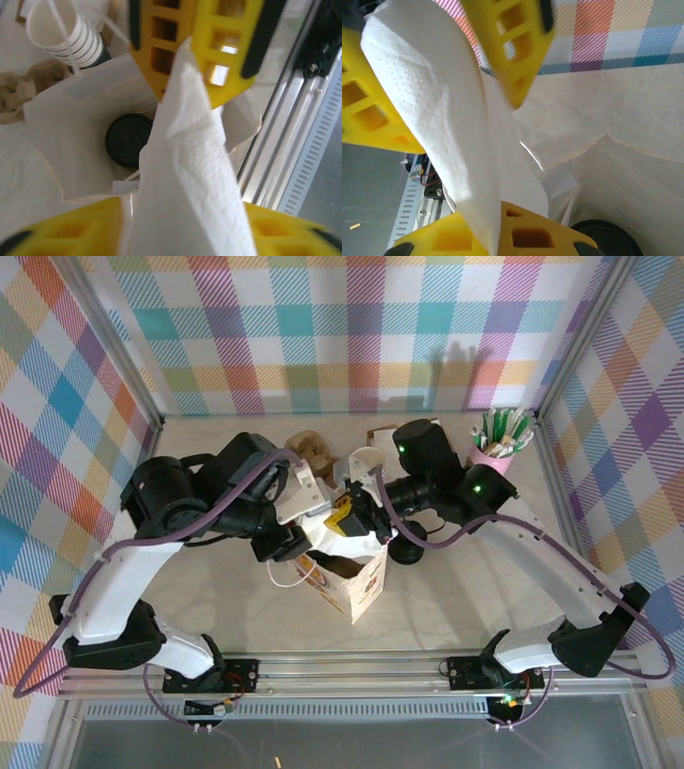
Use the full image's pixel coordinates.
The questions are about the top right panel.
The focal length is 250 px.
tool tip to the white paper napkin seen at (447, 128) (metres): 0.047
